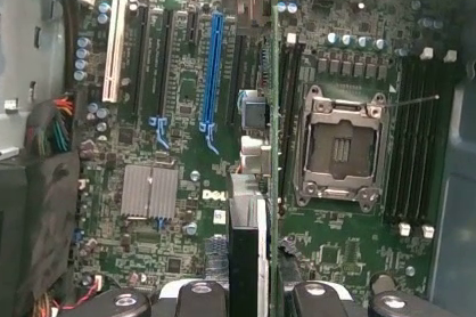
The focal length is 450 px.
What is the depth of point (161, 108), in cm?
36.9
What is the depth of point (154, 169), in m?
0.373
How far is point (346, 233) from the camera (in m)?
0.386
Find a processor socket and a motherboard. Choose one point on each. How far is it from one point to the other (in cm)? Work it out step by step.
Processor socket: at (339, 148), depth ≈ 38.0 cm
Motherboard: at (173, 79), depth ≈ 37.6 cm
Gap across the image ≈ 15.2 cm
Depth gap = 38.0 - 37.6 = 0.4 cm
Distance = √(gap across the image² + depth gap²) = √(15.2² + 0.4²) = 15.2 cm
